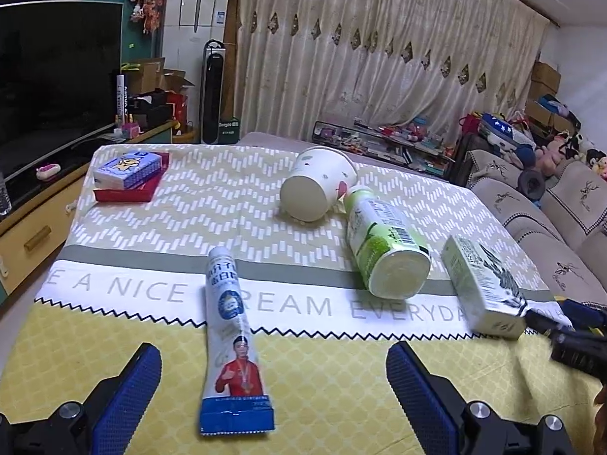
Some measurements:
Operator: To bring the white-and-blue squeezed tube horizontally closer to the green-labelled bottle at <386, 243>, is moving it rightward in the image the wrong way?
Robot: No.
Operator: Of the green-labelled bottle at <386, 243> or the white-and-blue squeezed tube, which one would someone be wrong to call the one on the left in this photo?
Robot: The green-labelled bottle.
Operator: With 12 o'clock as straight ahead, which is closer to the direction of the pale green carton at <484, 287> for a viewer at the camera looking where it looks: 3 o'clock or 9 o'clock?
Robot: 3 o'clock.
Operator: After a quarter turn to the left, which edge would the pale green carton at <484, 287> be closer to, the top or bottom?
Robot: Top.
Operator: If you swept your eyes up from the bottom edge of the picture, which of the green-labelled bottle at <386, 243> or the white-and-blue squeezed tube would you come to first?
Robot: The white-and-blue squeezed tube.
